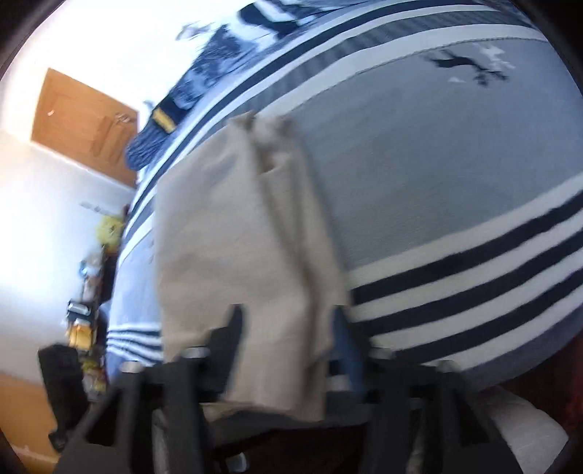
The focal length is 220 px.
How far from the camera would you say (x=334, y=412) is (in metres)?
0.125

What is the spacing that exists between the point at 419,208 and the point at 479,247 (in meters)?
0.049

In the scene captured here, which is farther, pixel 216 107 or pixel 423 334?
pixel 216 107

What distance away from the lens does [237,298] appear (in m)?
0.183

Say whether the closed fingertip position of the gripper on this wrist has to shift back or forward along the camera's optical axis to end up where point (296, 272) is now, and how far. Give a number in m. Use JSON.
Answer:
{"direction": "forward", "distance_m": 0.029}

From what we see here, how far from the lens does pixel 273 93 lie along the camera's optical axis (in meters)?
0.309

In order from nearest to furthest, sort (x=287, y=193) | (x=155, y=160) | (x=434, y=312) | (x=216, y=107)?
1. (x=434, y=312)
2. (x=287, y=193)
3. (x=216, y=107)
4. (x=155, y=160)

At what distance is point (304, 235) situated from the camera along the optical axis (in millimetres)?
172

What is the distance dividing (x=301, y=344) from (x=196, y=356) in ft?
0.268

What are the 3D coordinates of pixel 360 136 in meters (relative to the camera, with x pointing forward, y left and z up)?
(0.173, -0.065, 0.102)

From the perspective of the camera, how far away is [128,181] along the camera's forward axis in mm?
2126

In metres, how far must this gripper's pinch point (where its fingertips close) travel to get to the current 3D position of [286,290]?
0.030

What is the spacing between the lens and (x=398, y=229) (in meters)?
0.135

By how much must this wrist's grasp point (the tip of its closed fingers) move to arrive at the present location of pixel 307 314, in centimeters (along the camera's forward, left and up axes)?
(1.6, -1.2, -0.6)

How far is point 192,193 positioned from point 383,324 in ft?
0.767

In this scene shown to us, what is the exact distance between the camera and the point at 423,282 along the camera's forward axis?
11.7 cm

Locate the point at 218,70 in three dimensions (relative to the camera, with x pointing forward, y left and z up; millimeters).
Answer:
(636, 275, 712)

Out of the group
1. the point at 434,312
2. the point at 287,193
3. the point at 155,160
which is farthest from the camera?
the point at 155,160

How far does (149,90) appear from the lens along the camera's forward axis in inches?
51.16

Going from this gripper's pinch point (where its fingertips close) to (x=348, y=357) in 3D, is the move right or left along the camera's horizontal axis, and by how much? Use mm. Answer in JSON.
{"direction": "right", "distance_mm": 23}

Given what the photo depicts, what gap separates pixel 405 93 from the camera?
0.502 feet

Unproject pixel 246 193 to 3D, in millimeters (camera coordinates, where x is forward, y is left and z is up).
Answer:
(196, 38, 52)

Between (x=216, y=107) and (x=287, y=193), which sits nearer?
(x=287, y=193)

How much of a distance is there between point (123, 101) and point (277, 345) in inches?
93.29

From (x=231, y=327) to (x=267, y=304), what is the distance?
70 millimetres

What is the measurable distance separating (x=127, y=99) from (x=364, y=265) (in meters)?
2.345

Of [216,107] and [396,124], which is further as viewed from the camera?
[216,107]
